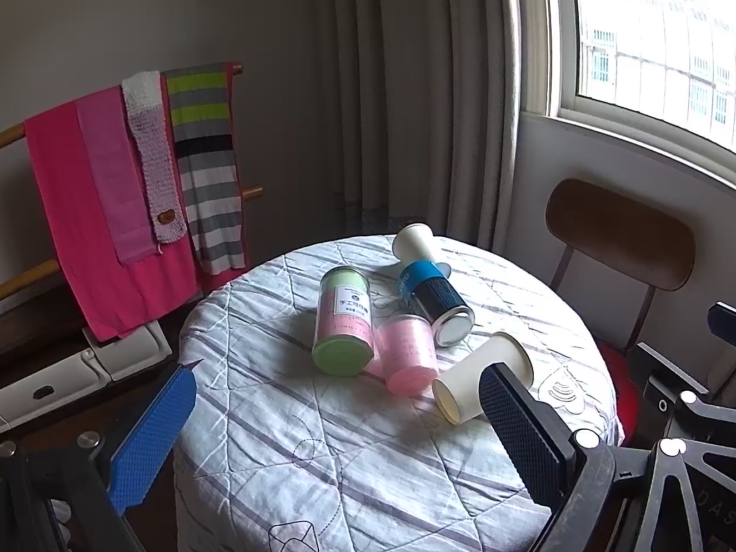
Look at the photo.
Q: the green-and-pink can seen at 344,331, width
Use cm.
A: 6.0
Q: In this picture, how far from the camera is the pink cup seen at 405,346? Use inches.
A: 12.9
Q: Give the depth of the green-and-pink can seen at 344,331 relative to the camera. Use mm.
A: 345
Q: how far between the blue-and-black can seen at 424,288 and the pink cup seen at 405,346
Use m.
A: 0.107
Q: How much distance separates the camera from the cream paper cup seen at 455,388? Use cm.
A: 28.0
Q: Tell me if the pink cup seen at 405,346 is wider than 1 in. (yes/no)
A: Yes.
